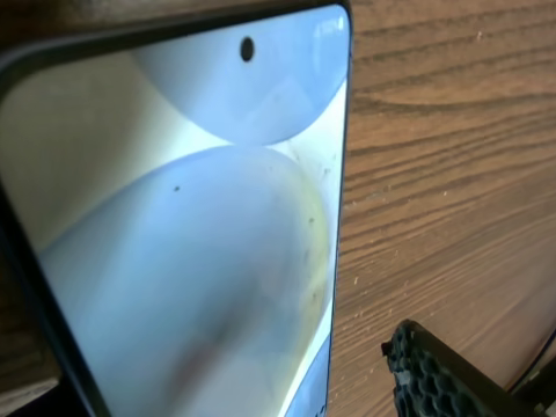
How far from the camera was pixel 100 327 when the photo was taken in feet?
0.224

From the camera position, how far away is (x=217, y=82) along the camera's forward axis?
0.215ft

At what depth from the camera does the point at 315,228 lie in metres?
0.102

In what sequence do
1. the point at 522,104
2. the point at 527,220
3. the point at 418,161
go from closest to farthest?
1. the point at 418,161
2. the point at 522,104
3. the point at 527,220

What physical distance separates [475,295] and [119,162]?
0.692ft

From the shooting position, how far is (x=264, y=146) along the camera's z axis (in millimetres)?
78

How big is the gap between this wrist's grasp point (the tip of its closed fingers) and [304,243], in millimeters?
28

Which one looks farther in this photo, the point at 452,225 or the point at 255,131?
the point at 452,225

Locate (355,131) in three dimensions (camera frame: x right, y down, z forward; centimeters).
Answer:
(2.0, -2.0, 10.0)

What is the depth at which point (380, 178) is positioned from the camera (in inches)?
4.54

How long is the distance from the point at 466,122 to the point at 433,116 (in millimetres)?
19

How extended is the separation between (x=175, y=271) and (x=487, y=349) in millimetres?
279

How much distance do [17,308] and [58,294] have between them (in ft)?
0.050

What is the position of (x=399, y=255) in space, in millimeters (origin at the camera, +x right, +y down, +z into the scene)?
(45, 18, 143)

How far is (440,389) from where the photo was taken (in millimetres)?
71

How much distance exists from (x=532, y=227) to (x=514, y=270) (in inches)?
1.26

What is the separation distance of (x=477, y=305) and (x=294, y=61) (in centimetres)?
20.3

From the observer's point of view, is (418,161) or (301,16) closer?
(301,16)

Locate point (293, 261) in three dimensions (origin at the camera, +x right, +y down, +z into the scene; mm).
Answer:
(4, 14, 100)

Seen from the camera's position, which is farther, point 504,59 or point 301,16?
point 504,59

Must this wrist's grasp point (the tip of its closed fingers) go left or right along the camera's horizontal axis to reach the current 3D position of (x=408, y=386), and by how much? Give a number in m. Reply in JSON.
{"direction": "right", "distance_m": 0.034}

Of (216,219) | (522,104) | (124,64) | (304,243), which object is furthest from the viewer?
(522,104)

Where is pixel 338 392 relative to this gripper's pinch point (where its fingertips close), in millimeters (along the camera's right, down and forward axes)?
(32, 48, 73)

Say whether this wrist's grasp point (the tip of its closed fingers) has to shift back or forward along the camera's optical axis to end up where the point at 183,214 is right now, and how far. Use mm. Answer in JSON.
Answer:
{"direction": "back", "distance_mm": 24}

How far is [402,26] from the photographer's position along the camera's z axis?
9.3 centimetres

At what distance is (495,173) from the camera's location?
0.517 feet

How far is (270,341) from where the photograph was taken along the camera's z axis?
0.351 ft
